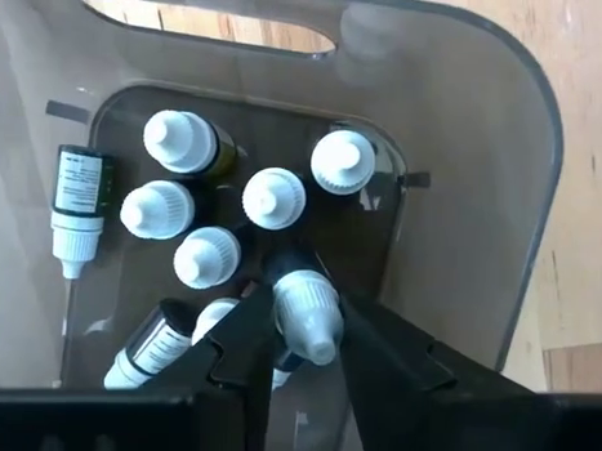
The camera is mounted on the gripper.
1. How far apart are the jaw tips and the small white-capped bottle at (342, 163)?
3.8 centimetres
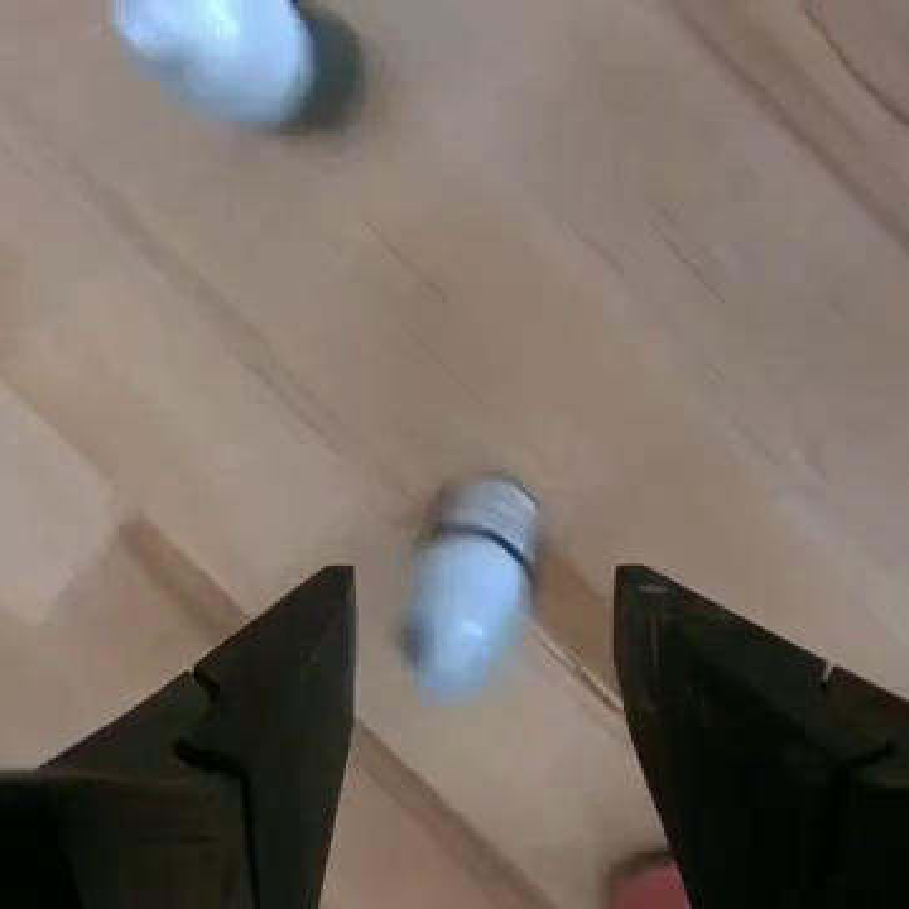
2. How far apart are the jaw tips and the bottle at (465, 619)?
1.1 centimetres
